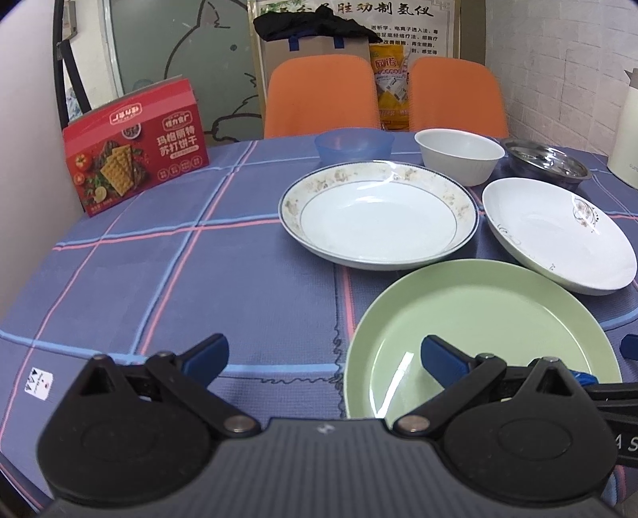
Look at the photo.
Which is closest to the camera between the green plate at (x=499, y=315) and the steel bowl at (x=546, y=161)?
=> the green plate
Which of the red cracker box at (x=135, y=148) and the white floral plate at (x=558, y=231) is at the greater distance from the camera?
=> the red cracker box
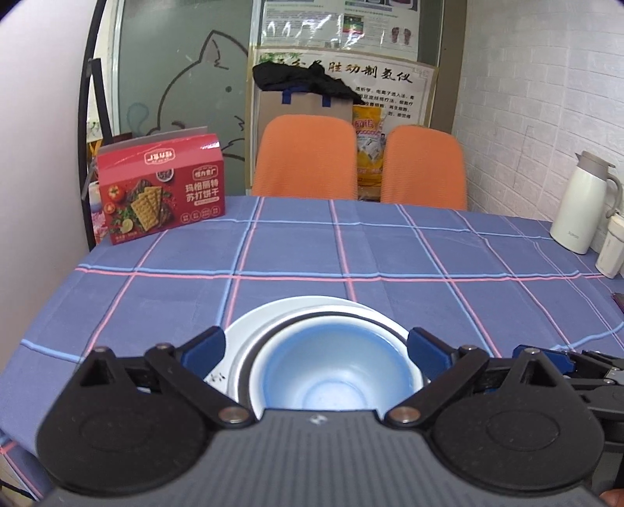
Which is closest to the camera between the red cracker box at (x=162, y=191) and the white plate at (x=250, y=332)?
=> the white plate
Which of the blue bowl at (x=335, y=371) and the desk at (x=390, y=254) is at the greater distance from the camera?
=> the desk
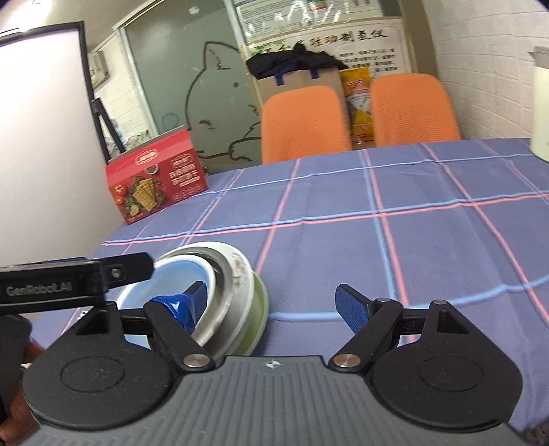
Which is closest to the camera between the pale green dish at (x=259, y=309) and the spot at pixel (x=86, y=293)?
=> the spot at pixel (x=86, y=293)
Which of the spot at pixel (x=295, y=85) and the metal bowl at (x=228, y=292) is at the greater distance from the camera?
=> the spot at pixel (x=295, y=85)
